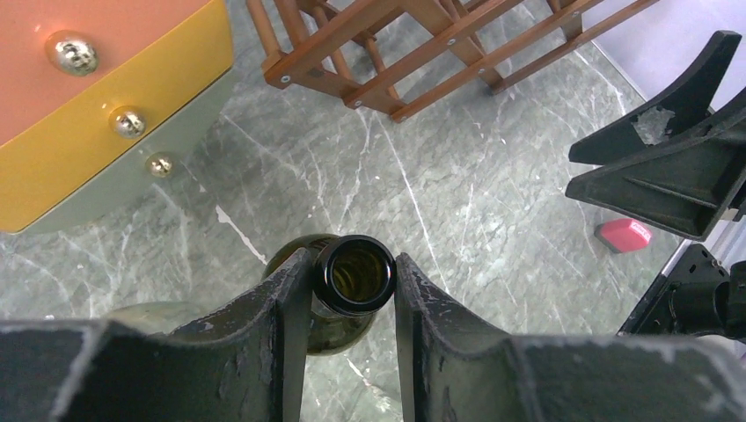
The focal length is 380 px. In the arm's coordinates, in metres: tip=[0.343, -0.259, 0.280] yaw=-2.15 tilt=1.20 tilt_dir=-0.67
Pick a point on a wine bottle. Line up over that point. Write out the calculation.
Wine bottle: at (355, 274)
Spot straight below the gripper: (356, 257)
Gap right in the image ≈ -0.002 m
Gap up in the image ≈ -0.007 m
Image right, in the arm's axes = (cos(yaw), sin(yaw)) = (cos(-2.15), sin(-2.15)) = (-0.547, -0.837)
Image up, in the arm's axes = (-sin(yaw), cos(yaw)) = (0.837, -0.547)
Move = gap right × image right + gap up × image up = -0.002 × (-0.547, -0.837) + (-0.007) × (0.837, -0.547) = (-0.005, 0.006) m
Goal = tip + move = (0.343, -0.259) + (-0.005, 0.006) = (0.338, -0.253) m
Distance to move = √((-0.005)² + 0.006²) = 0.008 m
Lined up to begin with (within 0.02 m)? 0.008 < 0.02, so yes
